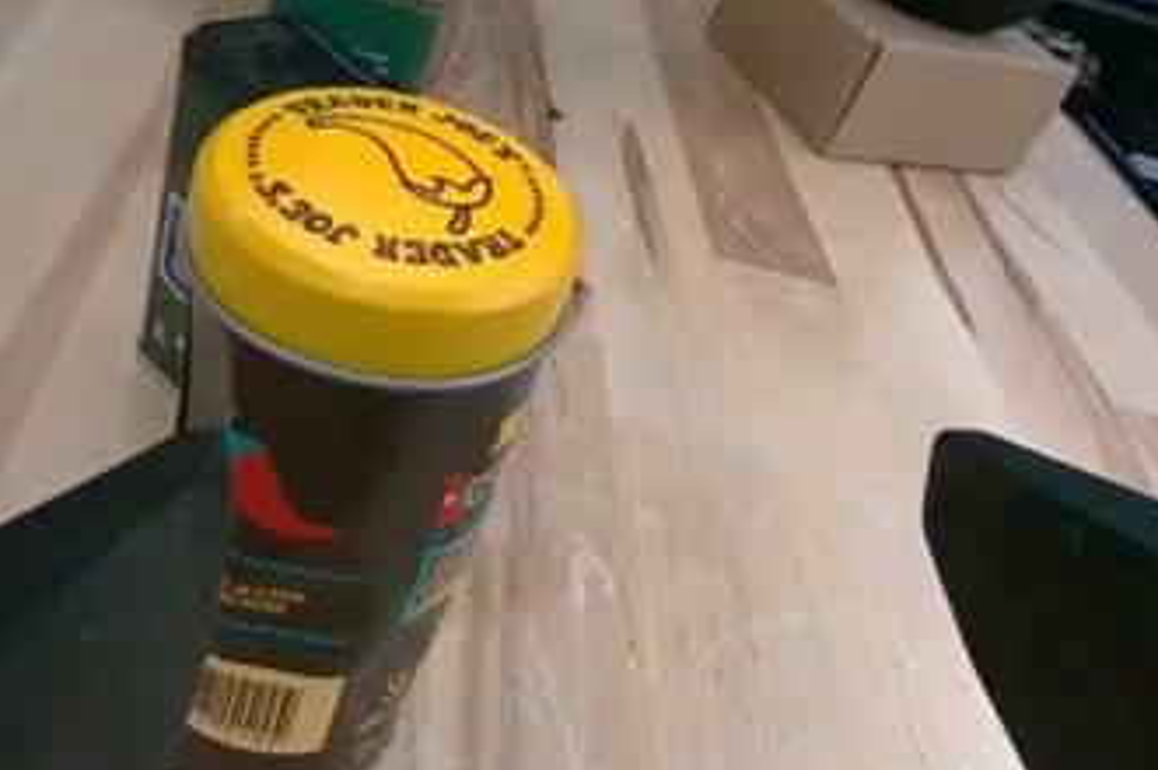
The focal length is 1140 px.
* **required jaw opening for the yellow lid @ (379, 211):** 47 mm
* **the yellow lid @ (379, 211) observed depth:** 134 mm
